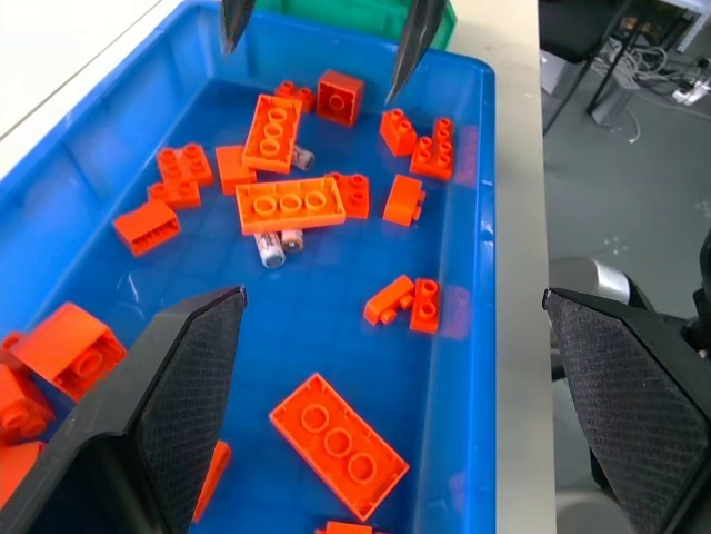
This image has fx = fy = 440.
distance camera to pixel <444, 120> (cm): 34
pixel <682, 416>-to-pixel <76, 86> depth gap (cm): 27
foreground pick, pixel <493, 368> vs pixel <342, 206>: pixel <493, 368>
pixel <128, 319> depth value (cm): 23
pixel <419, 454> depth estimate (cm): 20
